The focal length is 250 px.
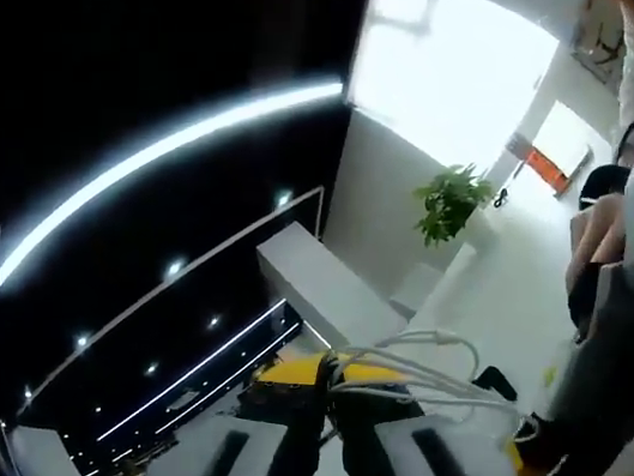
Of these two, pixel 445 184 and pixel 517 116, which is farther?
pixel 517 116

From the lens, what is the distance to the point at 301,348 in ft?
17.391

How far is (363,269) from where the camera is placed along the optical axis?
12.283 ft

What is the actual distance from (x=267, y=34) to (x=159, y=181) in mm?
1555

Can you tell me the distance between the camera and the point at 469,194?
77.5 cm

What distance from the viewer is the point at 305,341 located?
539.5 cm

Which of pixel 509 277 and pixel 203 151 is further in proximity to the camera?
pixel 203 151

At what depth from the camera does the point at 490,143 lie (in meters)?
1.702

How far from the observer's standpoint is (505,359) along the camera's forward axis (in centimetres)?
23.1

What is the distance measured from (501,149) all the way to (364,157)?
5.062 ft

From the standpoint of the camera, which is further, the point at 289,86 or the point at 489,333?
the point at 289,86

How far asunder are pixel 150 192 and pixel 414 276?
2.211 m

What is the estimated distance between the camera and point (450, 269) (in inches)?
48.87

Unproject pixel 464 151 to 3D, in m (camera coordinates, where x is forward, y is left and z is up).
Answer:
(1.944, -1.352, 0.799)

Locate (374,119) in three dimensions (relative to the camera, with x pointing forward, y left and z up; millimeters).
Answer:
(2451, -611, 1275)

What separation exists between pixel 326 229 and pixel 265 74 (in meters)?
2.591

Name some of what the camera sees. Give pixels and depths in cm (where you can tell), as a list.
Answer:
- wired earphones [421,374]
- potted plant [448,203]: 81.3 cm

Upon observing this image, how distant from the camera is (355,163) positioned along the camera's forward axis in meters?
2.930
